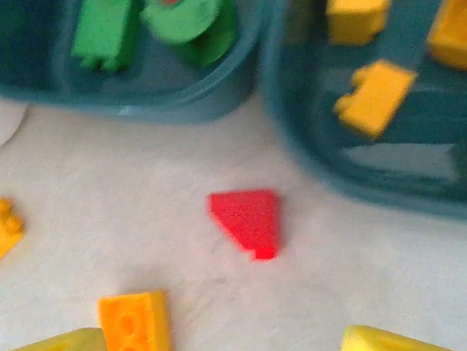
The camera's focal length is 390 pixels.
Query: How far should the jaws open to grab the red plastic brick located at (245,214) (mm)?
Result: ~28 mm
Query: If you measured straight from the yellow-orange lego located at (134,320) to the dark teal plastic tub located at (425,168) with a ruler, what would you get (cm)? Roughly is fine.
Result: ~17 cm
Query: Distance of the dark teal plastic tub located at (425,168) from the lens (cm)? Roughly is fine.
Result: ~18 cm
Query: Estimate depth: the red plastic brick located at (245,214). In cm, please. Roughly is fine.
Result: ~18 cm
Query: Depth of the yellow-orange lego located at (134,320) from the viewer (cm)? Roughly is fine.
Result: ~20 cm
